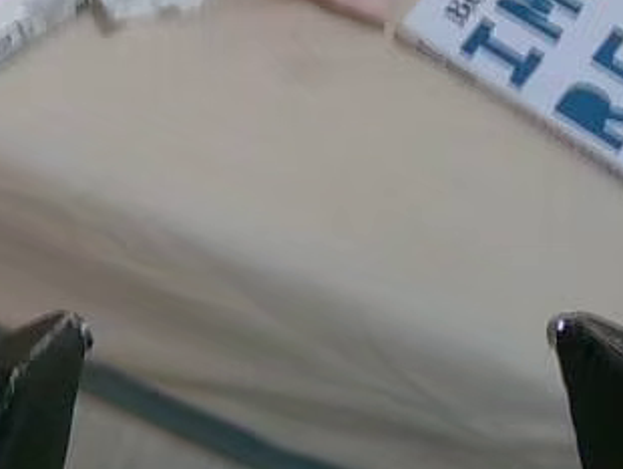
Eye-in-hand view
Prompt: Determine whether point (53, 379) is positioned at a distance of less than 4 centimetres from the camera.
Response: No

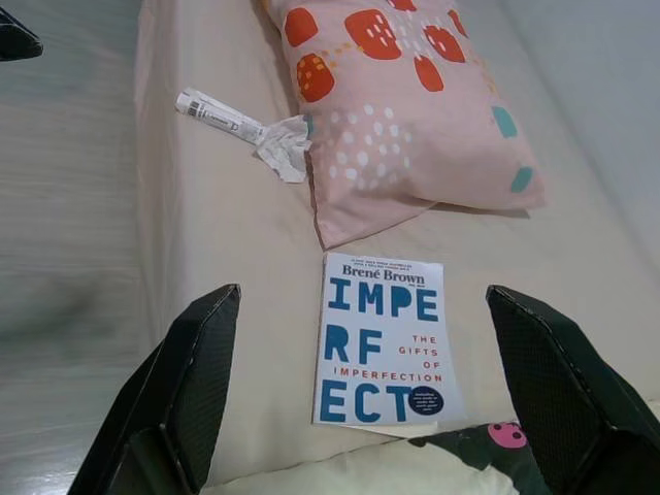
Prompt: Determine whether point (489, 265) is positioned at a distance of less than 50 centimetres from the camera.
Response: No

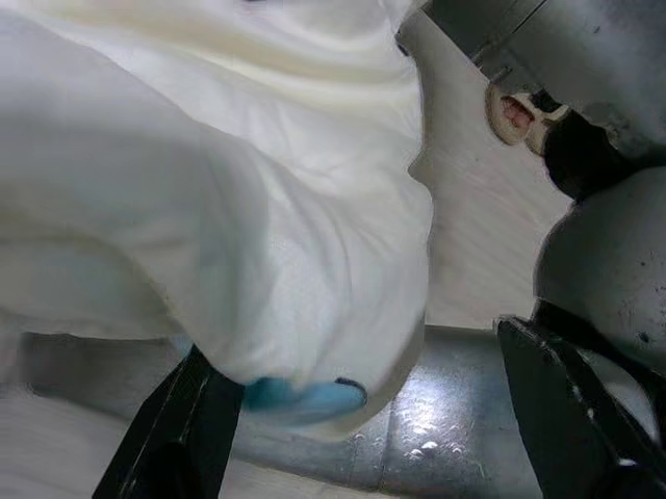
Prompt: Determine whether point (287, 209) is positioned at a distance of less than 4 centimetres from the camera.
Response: No

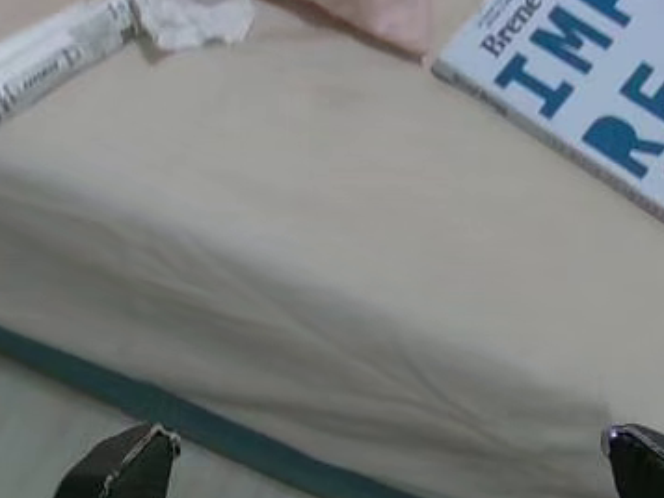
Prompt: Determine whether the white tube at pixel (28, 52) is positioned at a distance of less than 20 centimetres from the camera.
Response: No

